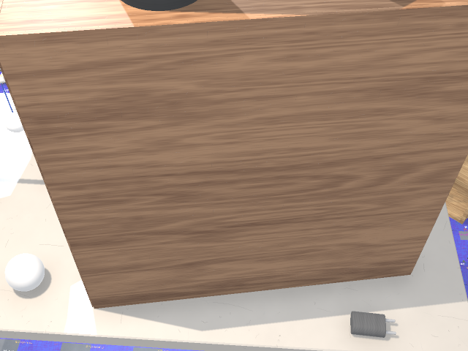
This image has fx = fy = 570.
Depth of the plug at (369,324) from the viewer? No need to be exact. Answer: About 32 in
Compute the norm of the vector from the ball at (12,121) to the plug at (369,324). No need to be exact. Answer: About 23 in
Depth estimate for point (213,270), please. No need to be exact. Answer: About 32 in
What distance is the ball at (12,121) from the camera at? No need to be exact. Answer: About 32 in
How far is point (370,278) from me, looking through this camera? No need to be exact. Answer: About 35 in
